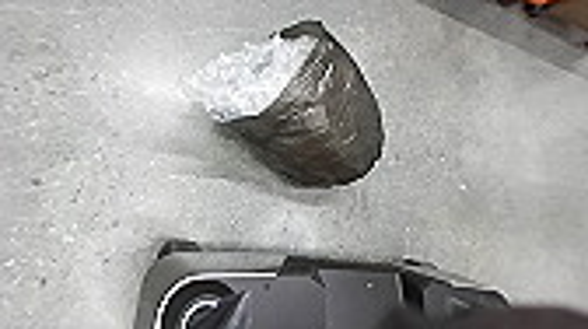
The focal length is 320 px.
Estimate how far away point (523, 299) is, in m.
1.076
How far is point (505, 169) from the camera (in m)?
1.125
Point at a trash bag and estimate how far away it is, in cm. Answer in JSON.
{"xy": [313, 134], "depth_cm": 59.5}
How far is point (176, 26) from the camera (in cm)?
73.3
